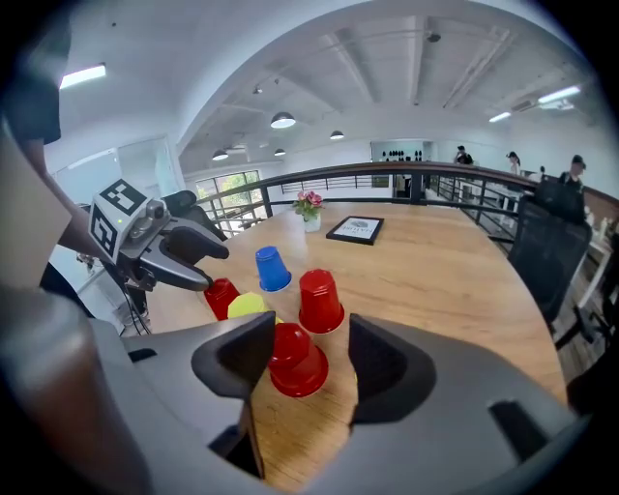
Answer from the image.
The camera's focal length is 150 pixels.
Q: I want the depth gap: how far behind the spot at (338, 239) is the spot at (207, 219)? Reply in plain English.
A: That's about 73.2 cm.
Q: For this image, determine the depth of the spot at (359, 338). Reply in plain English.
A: Roughly 7.8 cm from the viewpoint.
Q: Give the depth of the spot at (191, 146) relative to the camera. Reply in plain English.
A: Its depth is about 344.2 cm.
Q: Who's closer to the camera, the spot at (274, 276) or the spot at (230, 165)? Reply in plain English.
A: The nearer one is the spot at (274, 276).
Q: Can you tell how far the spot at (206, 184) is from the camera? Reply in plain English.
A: Maybe 449.2 cm.
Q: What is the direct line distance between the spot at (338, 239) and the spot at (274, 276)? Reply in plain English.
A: 24.3 cm or so.
